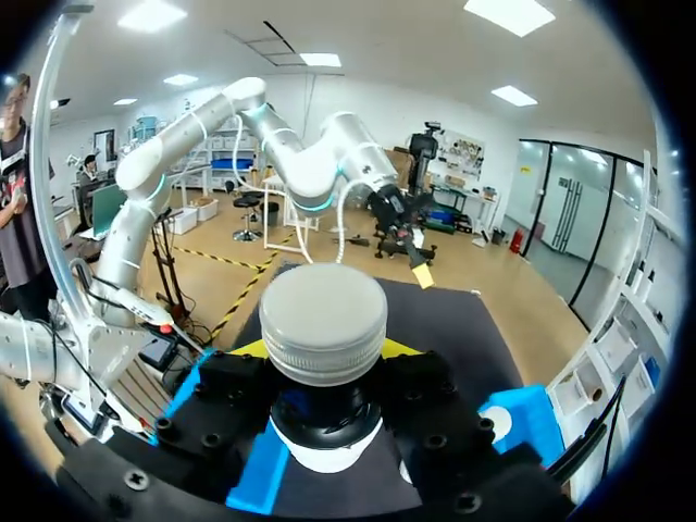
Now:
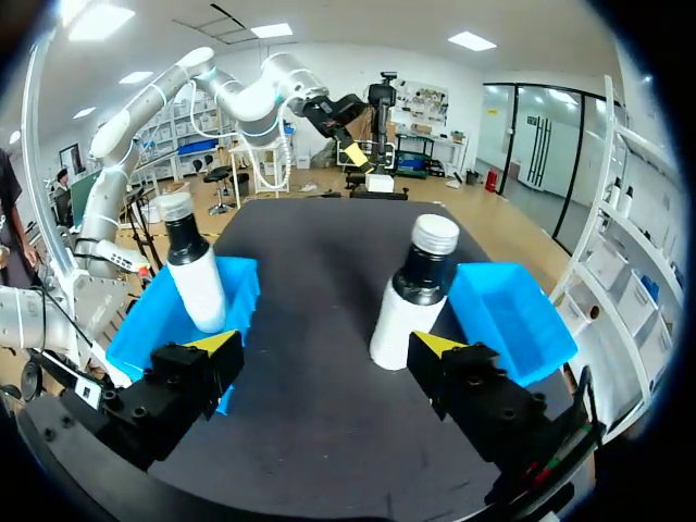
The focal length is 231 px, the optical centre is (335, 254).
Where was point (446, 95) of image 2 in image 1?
[482, 148]
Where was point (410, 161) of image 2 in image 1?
[440, 214]
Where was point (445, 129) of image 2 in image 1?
[477, 184]
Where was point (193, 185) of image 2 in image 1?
[221, 203]
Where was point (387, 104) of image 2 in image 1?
[428, 157]
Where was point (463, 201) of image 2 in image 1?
[487, 262]
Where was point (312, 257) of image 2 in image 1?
hidden
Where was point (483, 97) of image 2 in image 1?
[517, 153]
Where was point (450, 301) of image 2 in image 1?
hidden
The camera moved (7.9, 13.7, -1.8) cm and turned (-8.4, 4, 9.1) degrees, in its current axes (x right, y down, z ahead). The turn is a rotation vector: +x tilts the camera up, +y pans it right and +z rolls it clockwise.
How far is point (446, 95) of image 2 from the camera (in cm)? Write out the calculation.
Match in image 1: (482, 148)
Lens distortion: too large to triangulate
Depth: about 338.4 cm
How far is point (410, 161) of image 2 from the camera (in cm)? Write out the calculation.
Match in image 1: (440, 214)
Lens distortion: too large to triangulate
Depth: about 383.2 cm
